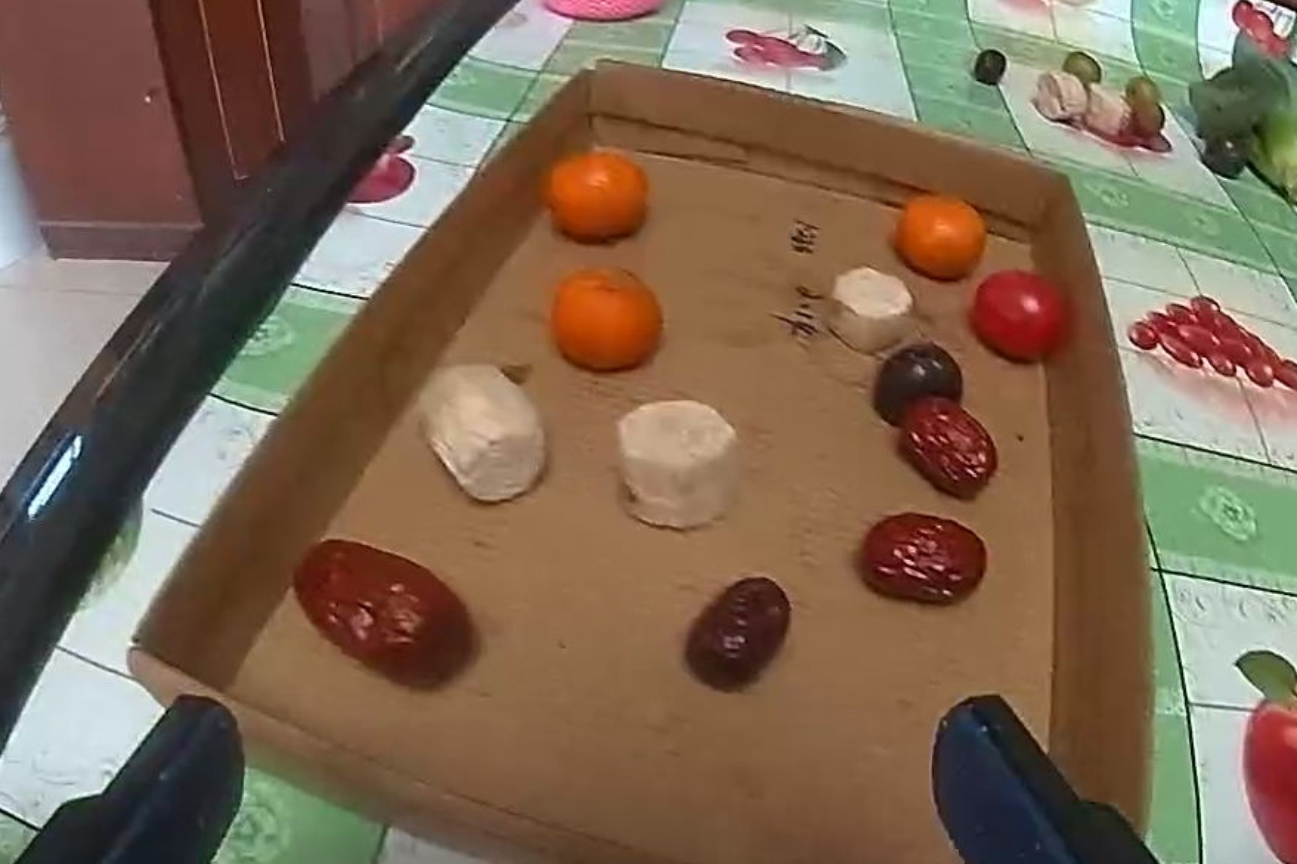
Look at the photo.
Prompt: To move the tomato at (1021, 315) farther from the frame's centre, would a left or right pan of the camera help?
Response: left

Prompt: If held right in front of the wrist camera, which would block more of the view, the orange at (601, 315) or the cardboard tray at (774, 814)?
Response: the cardboard tray

Prompt: Would moving the gripper leftward in the image take it from the tomato at (1021, 315) toward the orange at (601, 315)?
Response: yes

